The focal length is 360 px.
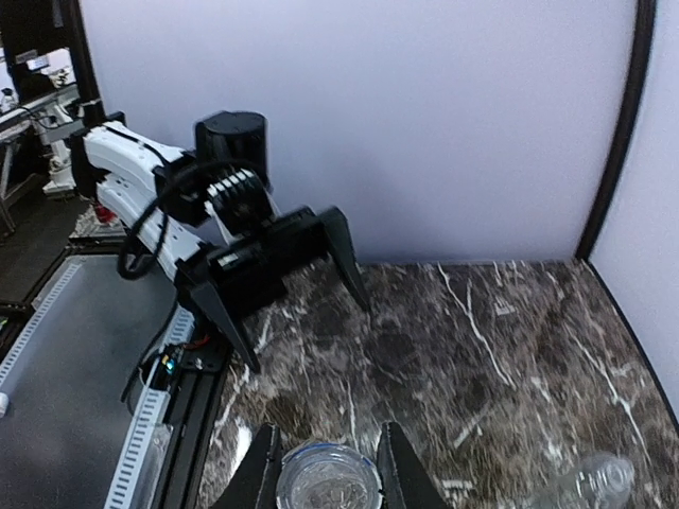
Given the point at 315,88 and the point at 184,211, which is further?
the point at 315,88

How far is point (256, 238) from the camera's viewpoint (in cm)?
28.8

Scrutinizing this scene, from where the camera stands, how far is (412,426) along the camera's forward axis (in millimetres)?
433

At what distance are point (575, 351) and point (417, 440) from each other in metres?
0.31

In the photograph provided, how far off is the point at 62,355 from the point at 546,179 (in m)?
0.98

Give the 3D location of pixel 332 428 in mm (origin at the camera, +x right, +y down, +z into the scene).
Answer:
(4, 225, 437)

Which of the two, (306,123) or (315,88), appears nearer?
(315,88)

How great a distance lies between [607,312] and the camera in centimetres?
54.3

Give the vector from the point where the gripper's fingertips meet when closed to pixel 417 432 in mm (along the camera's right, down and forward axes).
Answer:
(114, 177, 332)

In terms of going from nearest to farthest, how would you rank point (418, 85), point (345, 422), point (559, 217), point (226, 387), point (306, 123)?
point (345, 422), point (226, 387), point (418, 85), point (306, 123), point (559, 217)

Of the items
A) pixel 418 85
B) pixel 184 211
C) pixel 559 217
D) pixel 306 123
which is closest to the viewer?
pixel 184 211

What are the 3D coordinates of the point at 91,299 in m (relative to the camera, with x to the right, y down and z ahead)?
(-0.495, 0.092, 0.642)

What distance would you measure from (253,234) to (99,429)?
41.5 centimetres

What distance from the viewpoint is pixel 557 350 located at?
1.634 ft

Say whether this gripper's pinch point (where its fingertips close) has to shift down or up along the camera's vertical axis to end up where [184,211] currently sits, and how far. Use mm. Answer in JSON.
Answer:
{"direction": "up", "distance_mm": 99}

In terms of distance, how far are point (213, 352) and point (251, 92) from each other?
42.1cm

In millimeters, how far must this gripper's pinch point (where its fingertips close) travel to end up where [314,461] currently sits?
22

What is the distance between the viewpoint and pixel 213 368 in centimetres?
50.5

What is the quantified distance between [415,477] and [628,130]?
29.78 inches

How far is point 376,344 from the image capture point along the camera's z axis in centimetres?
54.5

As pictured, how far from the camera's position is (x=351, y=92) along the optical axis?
21.44 inches

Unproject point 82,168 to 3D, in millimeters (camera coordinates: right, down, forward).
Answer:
(-373, -132, 449)

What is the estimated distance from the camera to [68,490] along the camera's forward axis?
1.114 feet

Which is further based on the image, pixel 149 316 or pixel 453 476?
pixel 149 316

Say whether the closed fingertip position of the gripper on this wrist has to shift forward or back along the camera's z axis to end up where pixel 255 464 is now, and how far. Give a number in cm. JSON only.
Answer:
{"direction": "back", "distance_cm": 2.1}

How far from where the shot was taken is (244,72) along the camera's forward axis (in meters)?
0.53

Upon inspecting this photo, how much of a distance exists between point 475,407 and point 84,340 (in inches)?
26.29
